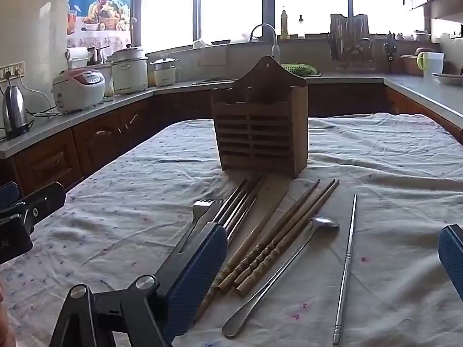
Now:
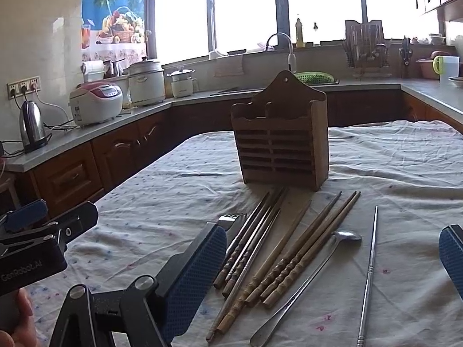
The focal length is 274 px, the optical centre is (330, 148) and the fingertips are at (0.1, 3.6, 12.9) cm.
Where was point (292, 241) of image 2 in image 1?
[268, 227]
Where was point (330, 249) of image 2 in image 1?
[307, 236]
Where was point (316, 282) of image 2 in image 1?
[292, 269]
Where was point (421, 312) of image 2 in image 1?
[401, 302]
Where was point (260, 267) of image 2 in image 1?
[235, 252]
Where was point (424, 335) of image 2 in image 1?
[404, 326]
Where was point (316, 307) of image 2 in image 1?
[291, 295]
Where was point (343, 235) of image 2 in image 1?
[320, 222]
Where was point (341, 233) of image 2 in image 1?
[319, 220]
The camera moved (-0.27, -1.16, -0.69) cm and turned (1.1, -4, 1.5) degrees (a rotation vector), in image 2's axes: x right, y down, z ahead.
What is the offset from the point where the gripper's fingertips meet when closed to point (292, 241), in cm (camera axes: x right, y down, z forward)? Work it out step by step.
In image 1: (268, 227)
Lens distortion: small
With the camera's turn undone = (268, 227) rotated by (-1.1, 4, -1.5) degrees = (290, 233)
Disparity in y = 233 - 241 = -8 px, too small to triangulate
Estimated depth ≈ 30.5 cm
Right of the camera ≈ -4.5 cm
Down from the camera ≈ 10.9 cm
From the fingertips = (right, down, depth) - fingertips = (-4.5, 10.9, 30.5) - (0.1, 3.6, 12.9) = (-4.6, 7.3, 17.6) cm
Between the fingers? no
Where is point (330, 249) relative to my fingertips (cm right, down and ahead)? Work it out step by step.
In image 1: (307, 236)
Lens distortion: small
With the camera's turn undone = (307, 236) rotated by (-1.1, 4, -1.5) degrees = (328, 242)
Disparity in y = 242 - 249 = -7 px, too small to triangulate
Estimated depth ≈ 28.4 cm
Right of the camera ≈ 0.0 cm
Down from the camera ≈ 11.0 cm
From the fingertips = (right, down, depth) - fingertips = (0.0, 11.0, 28.4) - (0.1, 3.6, 12.9) = (-0.1, 7.4, 15.5) cm
Between the fingers? no
